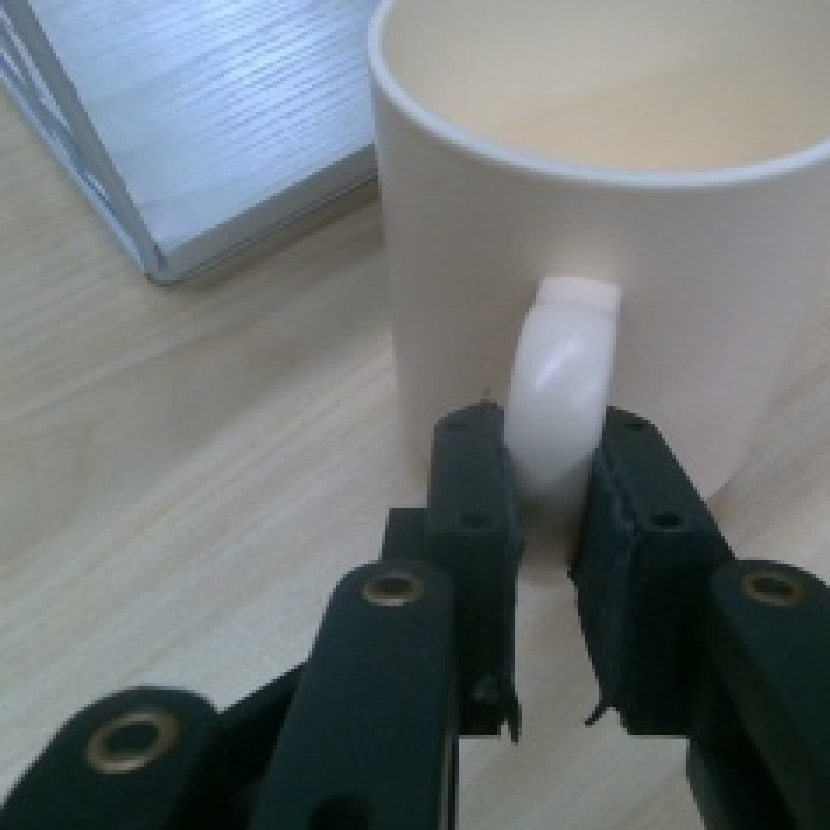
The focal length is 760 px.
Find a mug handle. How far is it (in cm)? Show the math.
Location: (565, 341)
Opposite edges: (529, 540), (581, 279)
Apparent size = sqrt((581 - 529)^2 + (540 - 279)^2) = 266 px
True size ≈ 3.4 cm
Depth = focal length * true size / apparent size = 760 * 3.4 / 266 = 9.7 cm
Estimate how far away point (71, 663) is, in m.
0.163
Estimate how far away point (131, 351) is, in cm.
20.2
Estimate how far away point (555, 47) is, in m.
0.160
